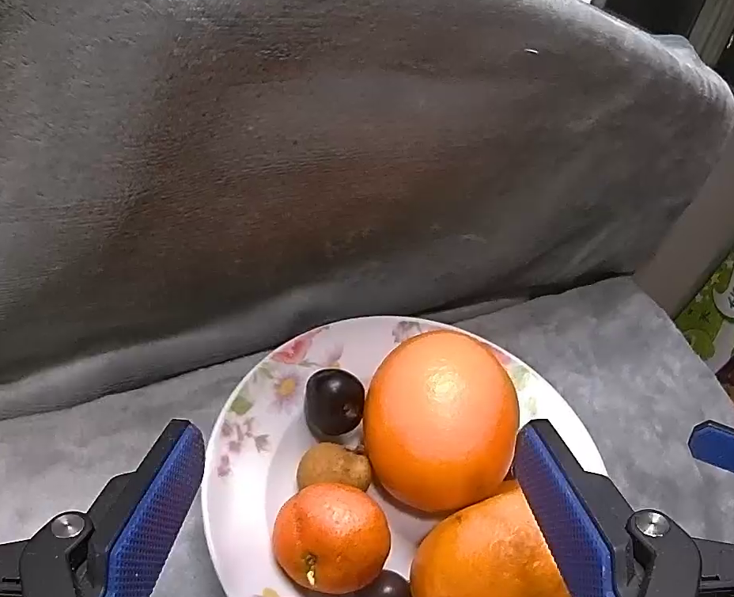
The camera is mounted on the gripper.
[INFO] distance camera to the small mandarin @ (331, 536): 144 millimeters
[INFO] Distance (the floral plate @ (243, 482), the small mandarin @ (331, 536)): 43 millimeters
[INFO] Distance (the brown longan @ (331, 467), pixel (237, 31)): 154 millimeters
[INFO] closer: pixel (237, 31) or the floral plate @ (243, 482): Pixel (237, 31)
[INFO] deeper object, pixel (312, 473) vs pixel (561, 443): Pixel (312, 473)
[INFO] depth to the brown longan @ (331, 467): 178 millimeters
